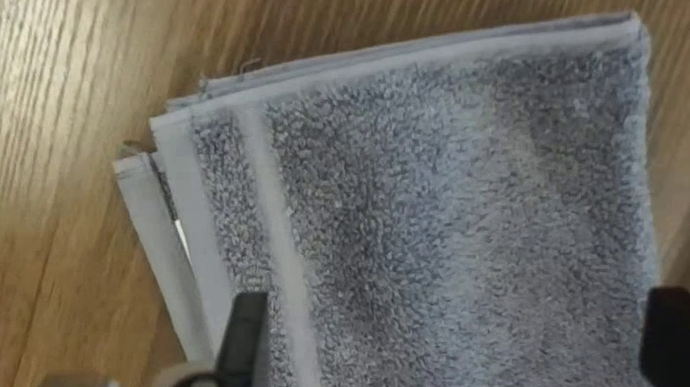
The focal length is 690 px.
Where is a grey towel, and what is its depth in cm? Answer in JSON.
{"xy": [411, 191], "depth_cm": 24.9}
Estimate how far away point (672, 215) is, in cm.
27.5
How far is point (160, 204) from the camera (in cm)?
25.7
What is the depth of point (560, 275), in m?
0.27
